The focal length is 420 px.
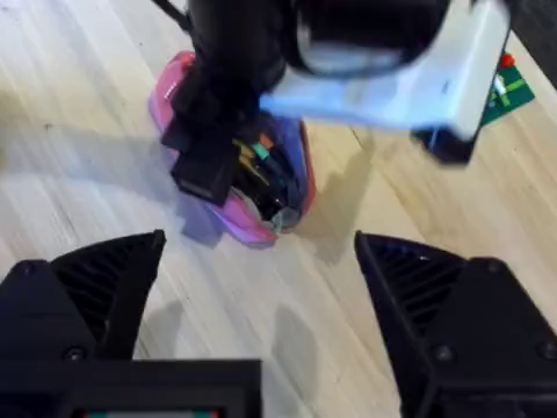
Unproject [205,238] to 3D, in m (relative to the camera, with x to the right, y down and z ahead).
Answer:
(-0.080, 0.032, 0.462)

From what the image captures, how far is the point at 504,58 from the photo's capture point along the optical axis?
1.996 feet

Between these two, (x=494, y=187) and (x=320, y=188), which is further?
(x=494, y=187)

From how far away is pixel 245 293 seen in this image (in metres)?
0.460

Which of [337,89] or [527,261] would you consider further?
[527,261]

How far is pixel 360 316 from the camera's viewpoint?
1.589ft

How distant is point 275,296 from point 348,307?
3.34 inches

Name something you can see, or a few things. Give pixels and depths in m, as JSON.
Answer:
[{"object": "bag", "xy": [253, 226], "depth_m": 0.427}]

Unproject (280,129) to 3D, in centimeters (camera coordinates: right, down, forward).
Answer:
(0.1, -7.8, 41.8)

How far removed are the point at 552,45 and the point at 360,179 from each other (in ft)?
6.229

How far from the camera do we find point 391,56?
0.234 meters

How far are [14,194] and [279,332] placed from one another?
0.312 metres

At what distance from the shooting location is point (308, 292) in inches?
18.75

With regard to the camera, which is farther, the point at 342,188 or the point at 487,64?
the point at 342,188

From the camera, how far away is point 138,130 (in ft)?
1.542

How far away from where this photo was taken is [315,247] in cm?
49.0

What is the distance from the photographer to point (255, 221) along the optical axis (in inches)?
16.85

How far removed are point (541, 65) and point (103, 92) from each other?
1.986 meters
